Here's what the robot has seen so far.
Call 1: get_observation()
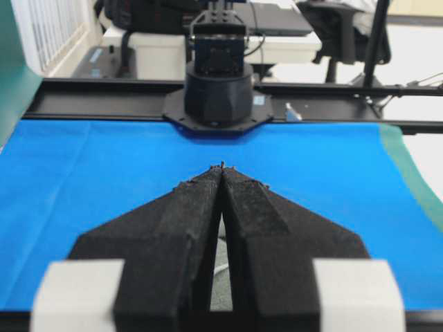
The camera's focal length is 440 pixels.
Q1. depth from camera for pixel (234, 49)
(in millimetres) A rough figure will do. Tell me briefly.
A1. The depth is 620 mm.

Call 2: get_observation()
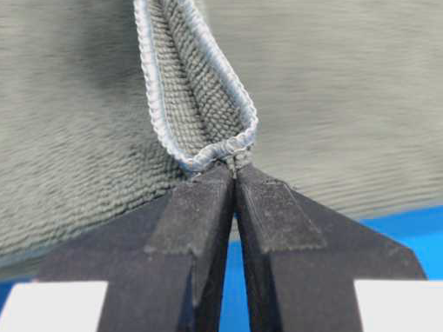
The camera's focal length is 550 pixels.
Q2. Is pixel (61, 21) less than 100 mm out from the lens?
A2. No

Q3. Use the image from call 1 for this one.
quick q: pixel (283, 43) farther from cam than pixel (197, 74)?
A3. Yes

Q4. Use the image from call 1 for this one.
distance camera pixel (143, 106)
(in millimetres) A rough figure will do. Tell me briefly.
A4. It's 741 mm away.

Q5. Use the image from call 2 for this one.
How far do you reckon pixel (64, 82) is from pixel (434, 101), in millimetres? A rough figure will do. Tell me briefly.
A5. I'd say 146 mm.

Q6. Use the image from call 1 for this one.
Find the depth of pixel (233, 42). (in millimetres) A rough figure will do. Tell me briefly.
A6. It's about 610 mm away.

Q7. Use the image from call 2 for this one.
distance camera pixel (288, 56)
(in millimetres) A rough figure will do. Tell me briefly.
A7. 223 mm from the camera.

